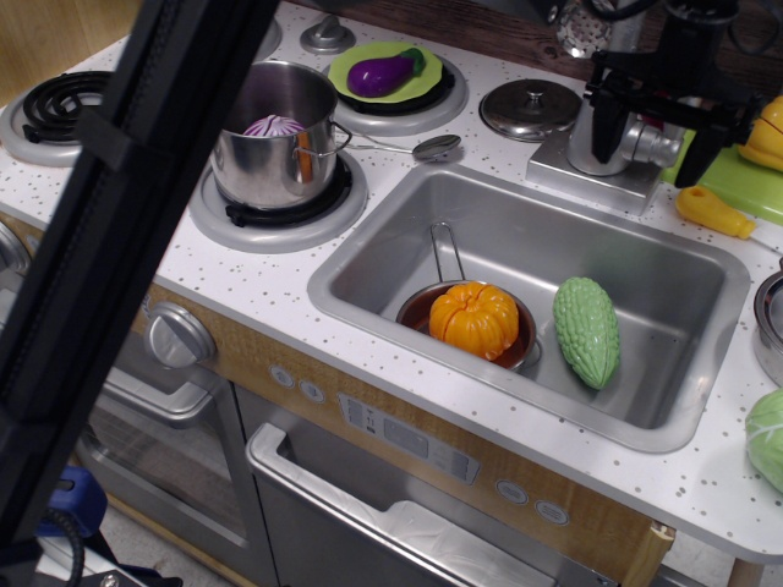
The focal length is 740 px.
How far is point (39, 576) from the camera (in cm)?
26.2
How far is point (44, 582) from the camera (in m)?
0.26
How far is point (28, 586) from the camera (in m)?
0.26
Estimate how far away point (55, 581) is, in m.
0.26
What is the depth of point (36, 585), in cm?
26.0
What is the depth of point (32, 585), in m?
0.26
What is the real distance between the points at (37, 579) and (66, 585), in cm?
1.1
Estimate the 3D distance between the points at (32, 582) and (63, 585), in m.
0.01
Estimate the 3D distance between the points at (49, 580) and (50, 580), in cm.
0.0
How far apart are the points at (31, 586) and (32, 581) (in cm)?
0.2
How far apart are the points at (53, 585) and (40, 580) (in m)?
0.005
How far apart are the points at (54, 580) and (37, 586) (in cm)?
0.6
